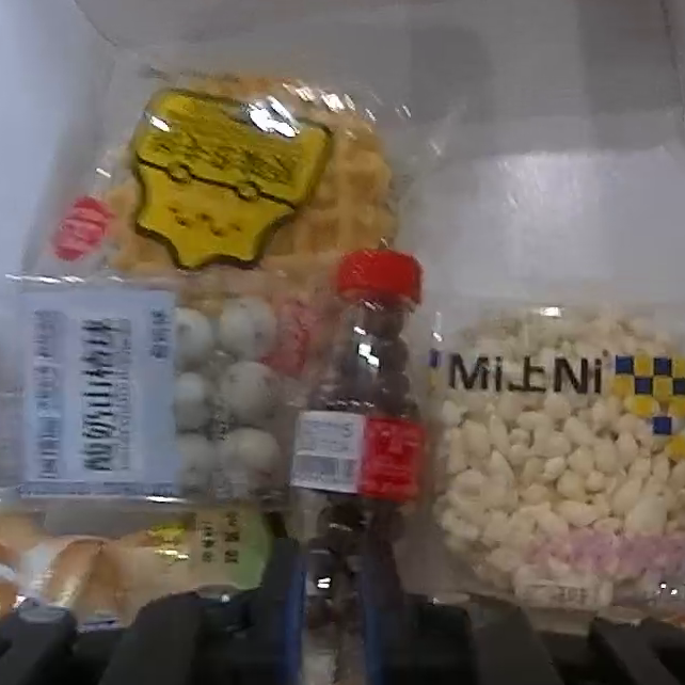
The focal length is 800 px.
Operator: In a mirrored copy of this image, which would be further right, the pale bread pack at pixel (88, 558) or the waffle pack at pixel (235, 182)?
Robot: The pale bread pack.
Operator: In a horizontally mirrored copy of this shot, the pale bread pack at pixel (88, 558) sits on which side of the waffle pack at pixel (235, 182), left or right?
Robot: Right.
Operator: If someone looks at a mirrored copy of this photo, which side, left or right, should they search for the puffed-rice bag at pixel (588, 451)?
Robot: Left.
